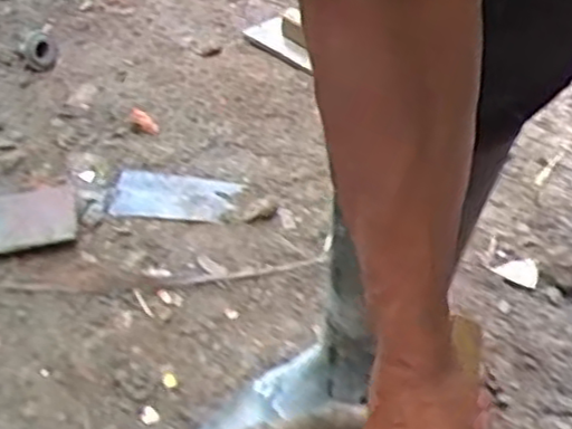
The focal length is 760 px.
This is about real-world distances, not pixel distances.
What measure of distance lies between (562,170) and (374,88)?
30.24 inches

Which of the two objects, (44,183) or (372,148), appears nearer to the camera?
(372,148)

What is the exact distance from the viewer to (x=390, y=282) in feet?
1.42

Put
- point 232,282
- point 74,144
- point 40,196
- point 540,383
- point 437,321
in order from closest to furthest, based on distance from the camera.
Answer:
point 437,321, point 540,383, point 232,282, point 40,196, point 74,144

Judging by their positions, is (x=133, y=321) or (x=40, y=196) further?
(x=40, y=196)

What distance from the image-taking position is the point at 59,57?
126.5cm

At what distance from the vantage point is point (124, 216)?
0.99 metres

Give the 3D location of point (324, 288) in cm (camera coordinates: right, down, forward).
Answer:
(4.6, 8.9, 91.6)

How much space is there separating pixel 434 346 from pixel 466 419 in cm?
5.6

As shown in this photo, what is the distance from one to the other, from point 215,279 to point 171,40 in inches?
23.58

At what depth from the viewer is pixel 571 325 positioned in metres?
0.88

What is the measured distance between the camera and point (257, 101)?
3.965ft

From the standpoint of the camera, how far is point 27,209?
0.98 metres

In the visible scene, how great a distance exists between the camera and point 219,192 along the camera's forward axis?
3.405 ft

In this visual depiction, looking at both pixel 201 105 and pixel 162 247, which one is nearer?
pixel 162 247

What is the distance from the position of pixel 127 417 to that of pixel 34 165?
0.44 metres

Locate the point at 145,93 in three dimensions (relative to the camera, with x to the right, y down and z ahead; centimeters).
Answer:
(-22.2, -19.2, 120.9)

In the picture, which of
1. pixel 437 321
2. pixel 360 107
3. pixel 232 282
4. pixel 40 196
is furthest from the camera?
pixel 40 196

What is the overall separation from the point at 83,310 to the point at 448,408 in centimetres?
52.4

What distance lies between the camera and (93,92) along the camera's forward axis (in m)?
1.22

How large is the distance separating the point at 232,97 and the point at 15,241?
0.43 metres

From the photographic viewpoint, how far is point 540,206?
40.34 inches

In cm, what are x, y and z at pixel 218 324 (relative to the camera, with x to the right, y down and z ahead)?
(-7.7, 12.6, 87.4)
